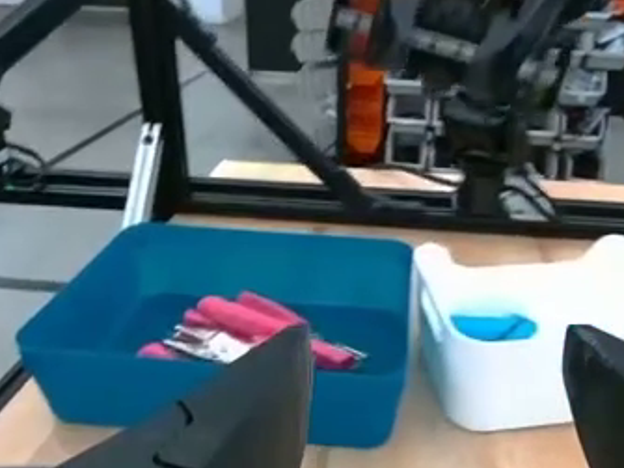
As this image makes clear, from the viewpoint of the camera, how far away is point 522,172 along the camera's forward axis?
2.249ft

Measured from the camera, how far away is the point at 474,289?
495 mm

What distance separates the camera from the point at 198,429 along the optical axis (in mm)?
68

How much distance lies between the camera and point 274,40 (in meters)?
4.20

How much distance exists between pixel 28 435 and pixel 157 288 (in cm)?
17.3

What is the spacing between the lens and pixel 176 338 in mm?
474

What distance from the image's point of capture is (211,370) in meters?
0.38

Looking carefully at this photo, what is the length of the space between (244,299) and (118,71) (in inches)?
162.12

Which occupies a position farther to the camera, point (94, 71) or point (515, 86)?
point (94, 71)

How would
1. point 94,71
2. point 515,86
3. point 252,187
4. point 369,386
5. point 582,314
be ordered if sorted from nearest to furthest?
point 369,386
point 515,86
point 582,314
point 252,187
point 94,71

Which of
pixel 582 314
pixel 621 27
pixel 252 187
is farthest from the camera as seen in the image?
pixel 621 27

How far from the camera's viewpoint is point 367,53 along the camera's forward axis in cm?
47.3

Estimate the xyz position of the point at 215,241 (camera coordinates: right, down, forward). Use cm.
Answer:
(-8.2, 0.7, 53.8)

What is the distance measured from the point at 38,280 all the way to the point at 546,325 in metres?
2.02

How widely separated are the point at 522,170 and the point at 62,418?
529 millimetres

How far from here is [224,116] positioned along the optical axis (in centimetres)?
369.7

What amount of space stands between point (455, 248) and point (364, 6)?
0.28 metres

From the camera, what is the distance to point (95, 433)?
415 mm

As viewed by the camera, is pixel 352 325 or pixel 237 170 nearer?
pixel 352 325

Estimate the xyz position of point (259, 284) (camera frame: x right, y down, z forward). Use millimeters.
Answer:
(-45, 45, 547)

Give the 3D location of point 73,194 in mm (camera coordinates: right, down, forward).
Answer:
(-275, -45, 737)

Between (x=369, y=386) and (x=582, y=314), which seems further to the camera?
(x=582, y=314)

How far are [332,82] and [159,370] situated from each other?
8.265 ft
